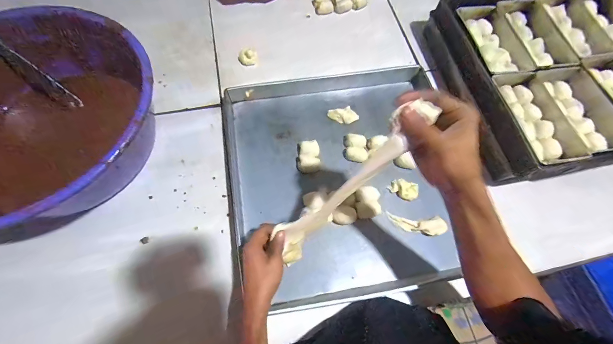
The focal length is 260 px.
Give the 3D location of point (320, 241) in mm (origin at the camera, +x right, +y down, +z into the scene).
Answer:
(26, 130, 490)

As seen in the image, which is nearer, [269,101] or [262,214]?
[262,214]

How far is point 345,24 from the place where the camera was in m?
0.69

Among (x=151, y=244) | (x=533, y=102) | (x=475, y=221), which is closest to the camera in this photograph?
(x=475, y=221)

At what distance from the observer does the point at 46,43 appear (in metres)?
0.52

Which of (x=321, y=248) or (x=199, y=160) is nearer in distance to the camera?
(x=321, y=248)

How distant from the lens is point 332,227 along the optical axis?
498 millimetres

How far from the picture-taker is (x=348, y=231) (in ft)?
1.65

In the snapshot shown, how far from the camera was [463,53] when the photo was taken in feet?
1.92

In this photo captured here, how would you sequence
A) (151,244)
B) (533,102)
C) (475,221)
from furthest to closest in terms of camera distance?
(533,102) > (151,244) > (475,221)

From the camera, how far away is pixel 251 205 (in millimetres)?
522

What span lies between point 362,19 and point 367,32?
35 millimetres

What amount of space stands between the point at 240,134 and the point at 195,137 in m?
0.10

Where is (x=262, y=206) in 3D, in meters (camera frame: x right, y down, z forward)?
(-0.089, 0.069, 0.527)

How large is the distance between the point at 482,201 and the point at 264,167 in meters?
0.39

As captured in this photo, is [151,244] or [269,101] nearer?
[151,244]

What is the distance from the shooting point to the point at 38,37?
509mm

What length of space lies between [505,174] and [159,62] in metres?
0.82

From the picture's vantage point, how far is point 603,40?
1.913 ft

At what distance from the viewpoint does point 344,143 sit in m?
0.58

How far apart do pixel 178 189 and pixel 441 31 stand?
699 millimetres

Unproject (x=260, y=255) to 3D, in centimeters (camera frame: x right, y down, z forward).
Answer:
(-6.8, 12.4, 39.1)

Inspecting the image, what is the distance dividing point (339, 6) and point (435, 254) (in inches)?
26.43
